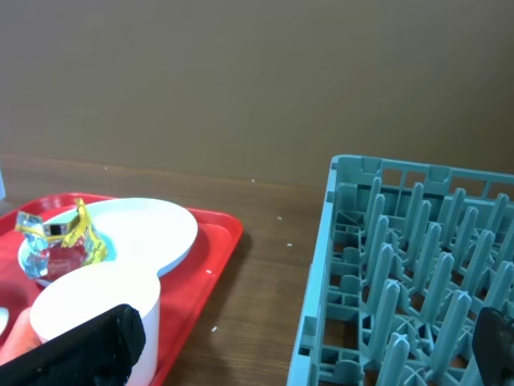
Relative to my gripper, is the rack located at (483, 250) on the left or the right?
right
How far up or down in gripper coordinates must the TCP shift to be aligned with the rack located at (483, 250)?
down: 129 millimeters
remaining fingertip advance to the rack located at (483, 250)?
231 millimeters
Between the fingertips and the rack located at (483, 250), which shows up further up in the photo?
the rack located at (483, 250)
